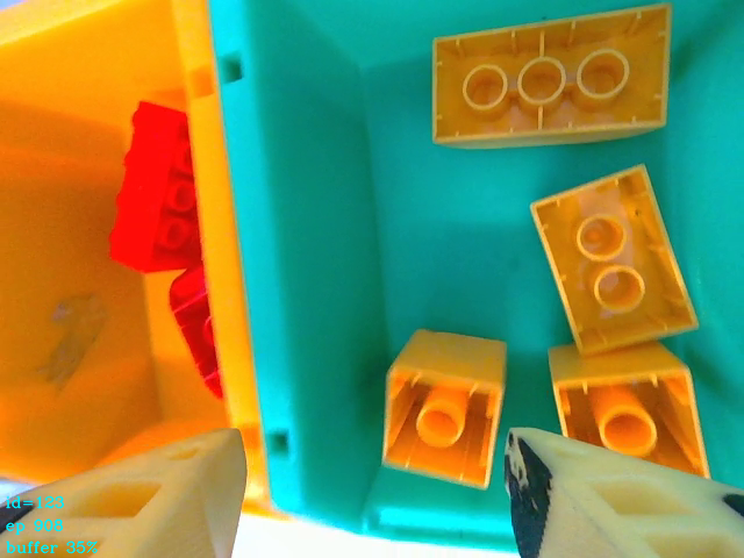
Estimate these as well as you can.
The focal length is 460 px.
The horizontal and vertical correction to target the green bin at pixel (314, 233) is 1.6 cm to the left and 2.9 cm up.
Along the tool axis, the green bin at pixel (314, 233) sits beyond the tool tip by 5.0 cm.
